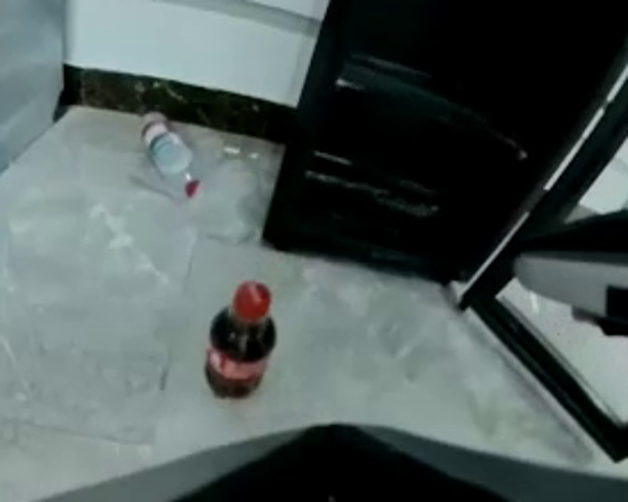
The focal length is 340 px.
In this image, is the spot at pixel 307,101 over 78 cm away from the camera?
No
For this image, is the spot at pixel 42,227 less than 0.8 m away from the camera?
Yes
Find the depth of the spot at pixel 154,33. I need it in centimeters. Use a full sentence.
The spot at pixel 154,33 lies at roughly 62.5 cm from the camera.
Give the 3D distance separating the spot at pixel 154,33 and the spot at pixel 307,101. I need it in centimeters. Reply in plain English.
Straight-line distance, the spot at pixel 154,33 to the spot at pixel 307,101: 49.8 cm.
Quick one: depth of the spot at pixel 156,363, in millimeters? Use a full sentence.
From the lens, the spot at pixel 156,363 is about 368 mm away.
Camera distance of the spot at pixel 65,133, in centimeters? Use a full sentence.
The spot at pixel 65,133 appears at a camera distance of 62.4 cm.
